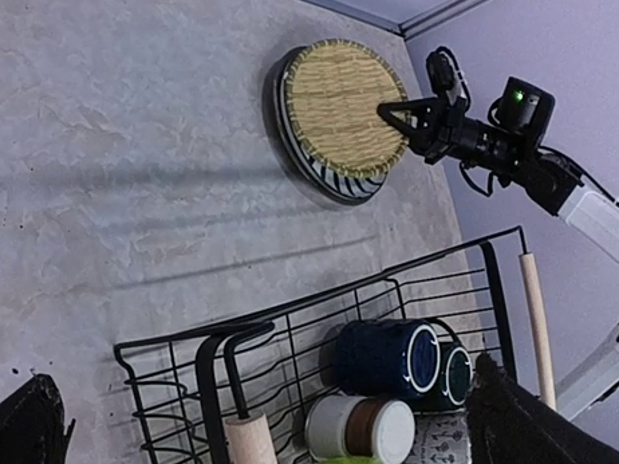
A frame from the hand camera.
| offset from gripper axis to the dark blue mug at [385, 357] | 12.5 centimeters right and 26.5 centimeters down |
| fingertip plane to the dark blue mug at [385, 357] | 23.8 centimeters |
